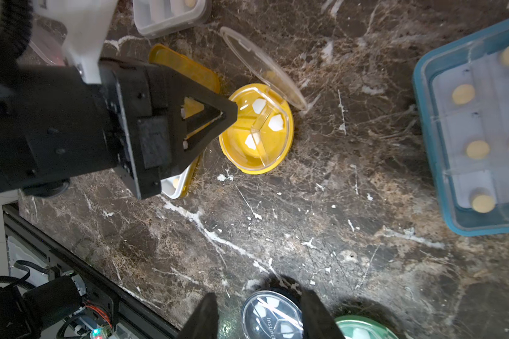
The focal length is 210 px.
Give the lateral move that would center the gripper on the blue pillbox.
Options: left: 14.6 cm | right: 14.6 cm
right: 14.6 cm

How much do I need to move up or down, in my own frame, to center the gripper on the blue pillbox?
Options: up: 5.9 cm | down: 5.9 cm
up: 5.9 cm

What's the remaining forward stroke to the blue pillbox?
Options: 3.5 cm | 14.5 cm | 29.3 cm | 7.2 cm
7.2 cm

